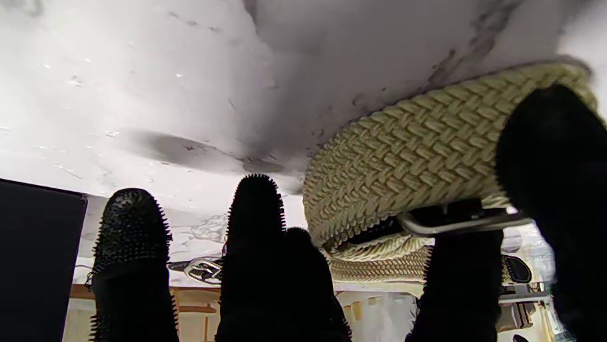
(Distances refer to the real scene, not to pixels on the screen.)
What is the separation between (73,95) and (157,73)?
0.087 ft

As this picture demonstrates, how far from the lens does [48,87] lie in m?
0.10

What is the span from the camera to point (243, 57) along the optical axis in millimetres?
92

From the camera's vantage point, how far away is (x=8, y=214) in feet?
0.50

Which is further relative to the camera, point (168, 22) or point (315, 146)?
point (315, 146)

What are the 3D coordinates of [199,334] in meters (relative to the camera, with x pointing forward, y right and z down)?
(0.677, -0.187, 0.298)

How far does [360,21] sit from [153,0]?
44 mm

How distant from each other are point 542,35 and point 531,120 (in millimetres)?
29

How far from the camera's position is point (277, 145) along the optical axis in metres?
0.14

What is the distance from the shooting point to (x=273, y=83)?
10.2 centimetres

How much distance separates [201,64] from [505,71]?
8.1cm

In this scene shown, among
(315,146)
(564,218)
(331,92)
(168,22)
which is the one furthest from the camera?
(315,146)

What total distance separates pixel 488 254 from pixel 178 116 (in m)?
0.12

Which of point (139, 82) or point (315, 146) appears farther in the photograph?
point (315, 146)

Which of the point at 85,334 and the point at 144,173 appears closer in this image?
the point at 144,173

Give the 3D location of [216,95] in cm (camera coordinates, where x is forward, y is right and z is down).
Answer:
(10.7, -2.5, -2.2)

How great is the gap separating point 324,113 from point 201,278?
293mm

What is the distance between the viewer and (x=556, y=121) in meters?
0.07

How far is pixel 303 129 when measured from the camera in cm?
12.6

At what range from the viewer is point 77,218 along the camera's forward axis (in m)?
0.17

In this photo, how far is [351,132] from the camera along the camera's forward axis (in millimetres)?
116

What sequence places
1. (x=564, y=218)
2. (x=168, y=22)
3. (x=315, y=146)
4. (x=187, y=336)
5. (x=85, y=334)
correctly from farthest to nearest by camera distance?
(x=187, y=336) > (x=85, y=334) > (x=315, y=146) > (x=168, y=22) > (x=564, y=218)

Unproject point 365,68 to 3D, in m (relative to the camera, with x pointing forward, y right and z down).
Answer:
(0.097, 0.017, -0.028)
